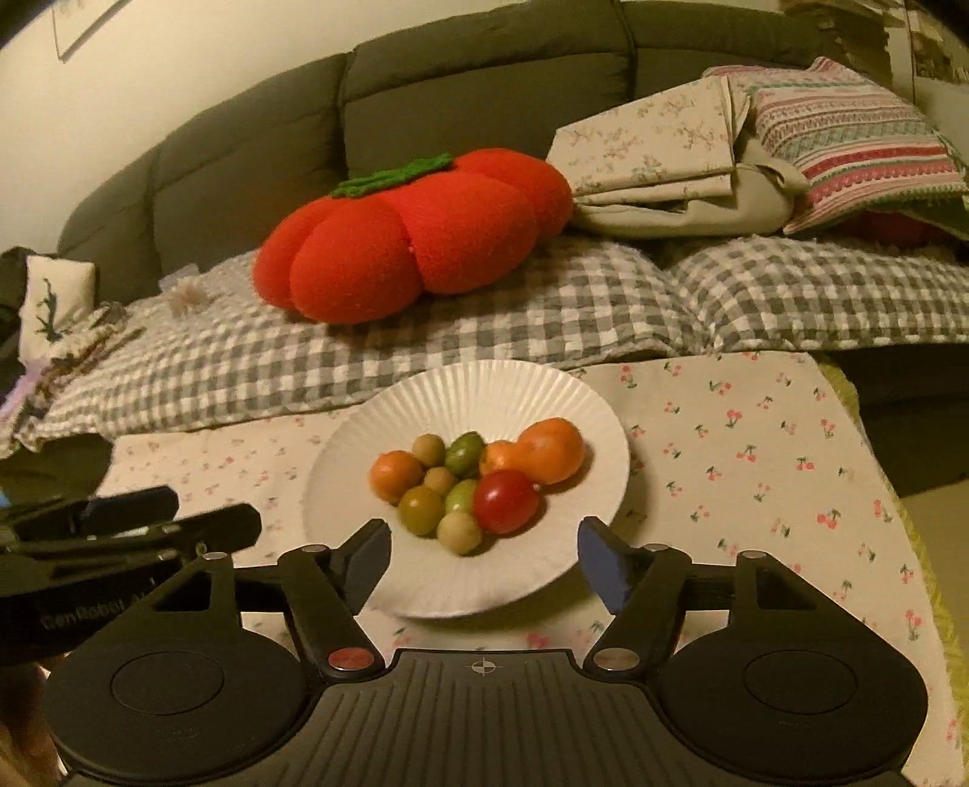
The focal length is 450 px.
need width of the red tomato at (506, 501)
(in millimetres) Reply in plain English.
The red tomato at (506, 501) measures 39 millimeters across.
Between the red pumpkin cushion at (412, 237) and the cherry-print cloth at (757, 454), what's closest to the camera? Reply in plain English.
Weighing the red pumpkin cushion at (412, 237) against the cherry-print cloth at (757, 454) for camera distance, the nearer is the cherry-print cloth.
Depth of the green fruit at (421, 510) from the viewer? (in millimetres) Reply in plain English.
The green fruit at (421, 510) sits 266 millimeters from the camera.
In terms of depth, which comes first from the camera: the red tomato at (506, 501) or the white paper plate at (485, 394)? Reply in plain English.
Of the red tomato at (506, 501) and the white paper plate at (485, 394), the camera is closer to the red tomato.
